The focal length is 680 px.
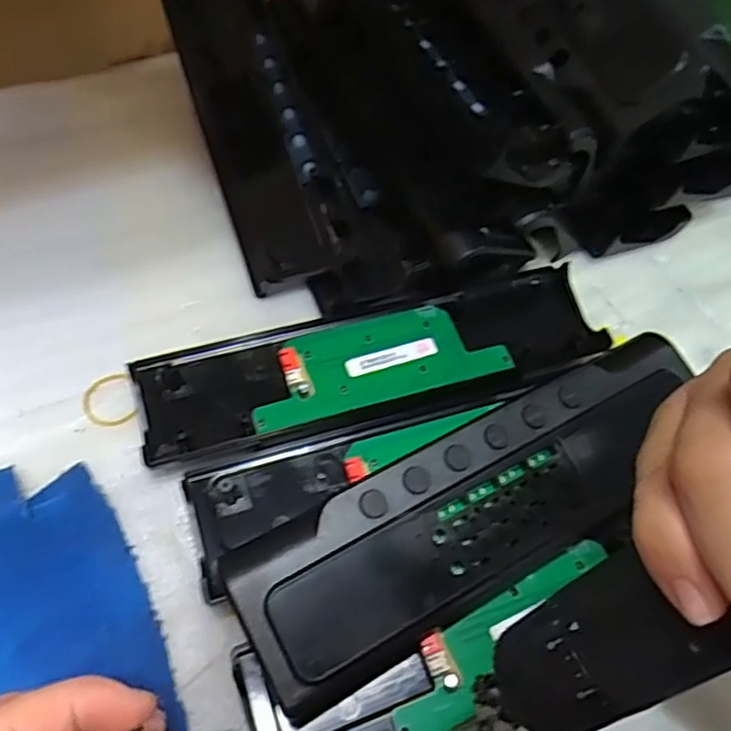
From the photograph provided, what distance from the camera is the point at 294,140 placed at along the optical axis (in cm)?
41.7

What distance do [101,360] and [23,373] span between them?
39mm

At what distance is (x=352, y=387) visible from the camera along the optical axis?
0.35m

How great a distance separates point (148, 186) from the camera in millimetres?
418

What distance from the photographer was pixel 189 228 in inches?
15.98

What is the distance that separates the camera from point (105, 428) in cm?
34.3

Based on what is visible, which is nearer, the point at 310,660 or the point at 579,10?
the point at 310,660

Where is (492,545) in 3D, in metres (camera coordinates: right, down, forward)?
(0.055, 0.078, 0.295)

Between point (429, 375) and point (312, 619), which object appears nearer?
point (312, 619)

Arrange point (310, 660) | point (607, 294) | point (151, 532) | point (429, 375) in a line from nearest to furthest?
point (310, 660) < point (151, 532) < point (429, 375) < point (607, 294)

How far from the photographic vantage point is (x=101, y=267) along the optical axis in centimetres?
38.5

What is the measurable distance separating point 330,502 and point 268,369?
101 millimetres

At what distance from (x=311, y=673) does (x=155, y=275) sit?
23.7cm

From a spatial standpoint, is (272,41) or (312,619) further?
(272,41)

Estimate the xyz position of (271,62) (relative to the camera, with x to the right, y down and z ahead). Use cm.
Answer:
(-6.1, -19.6, 43.7)

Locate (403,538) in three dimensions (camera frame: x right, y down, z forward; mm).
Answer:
(16, 73, 286)

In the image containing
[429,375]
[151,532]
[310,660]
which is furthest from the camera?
[429,375]

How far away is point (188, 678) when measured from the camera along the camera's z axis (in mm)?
286

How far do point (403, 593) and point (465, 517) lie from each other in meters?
0.04

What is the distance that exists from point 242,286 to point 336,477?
13.2 centimetres

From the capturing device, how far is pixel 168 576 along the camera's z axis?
305mm

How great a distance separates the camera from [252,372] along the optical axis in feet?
1.19

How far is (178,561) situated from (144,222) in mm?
203
